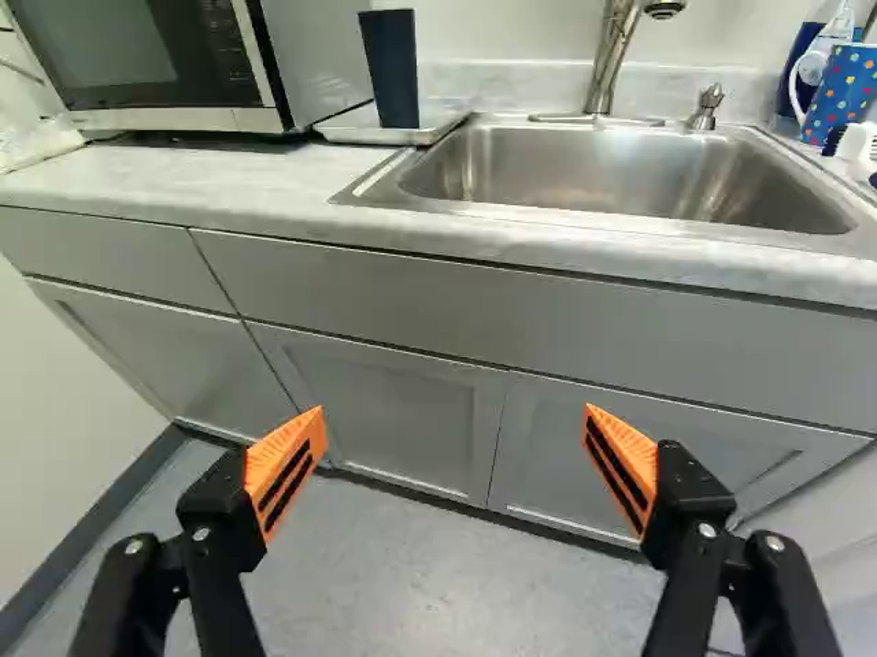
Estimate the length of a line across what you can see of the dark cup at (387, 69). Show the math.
True size ≈ 7.3 cm
Edges: (370, 70), (415, 68)
Size in pixels = sqrt((415 - 370)^2 + (70 - 68)^2) = 45 px
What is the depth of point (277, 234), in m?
0.400
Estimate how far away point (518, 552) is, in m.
0.853
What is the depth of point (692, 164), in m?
0.606
